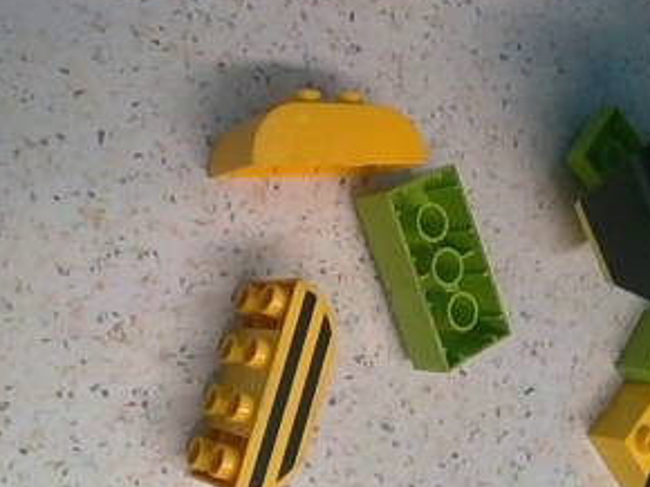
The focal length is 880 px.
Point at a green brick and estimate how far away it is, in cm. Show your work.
Location: (435, 263)
Edge pixels: (382, 285), (484, 251)
Size in the image = √((484 − 382)² + (285 − 251)²) = 108 px
True size ≈ 3.8 cm
Depth = focal length × true size ÷ size in the image = 880 × 3.8 ÷ 108 = 31.0 cm
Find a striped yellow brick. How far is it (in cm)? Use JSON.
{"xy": [261, 389], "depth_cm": 24.7}
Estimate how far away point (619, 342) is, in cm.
36.4
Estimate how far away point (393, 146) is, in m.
0.277
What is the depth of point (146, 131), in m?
0.269
